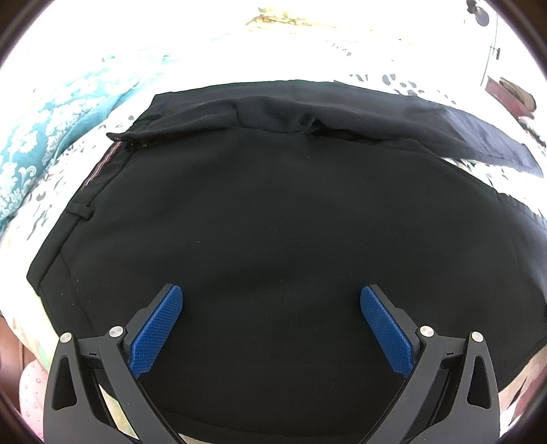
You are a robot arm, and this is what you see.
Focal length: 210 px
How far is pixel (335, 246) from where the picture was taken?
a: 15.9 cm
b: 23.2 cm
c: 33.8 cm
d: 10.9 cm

d

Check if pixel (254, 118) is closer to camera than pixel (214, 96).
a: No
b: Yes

b

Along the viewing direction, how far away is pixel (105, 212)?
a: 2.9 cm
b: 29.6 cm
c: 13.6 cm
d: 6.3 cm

c

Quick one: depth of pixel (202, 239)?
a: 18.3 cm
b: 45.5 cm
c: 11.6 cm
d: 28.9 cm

c

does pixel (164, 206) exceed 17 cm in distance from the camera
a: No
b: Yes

a

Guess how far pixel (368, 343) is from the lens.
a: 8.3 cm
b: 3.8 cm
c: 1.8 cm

a

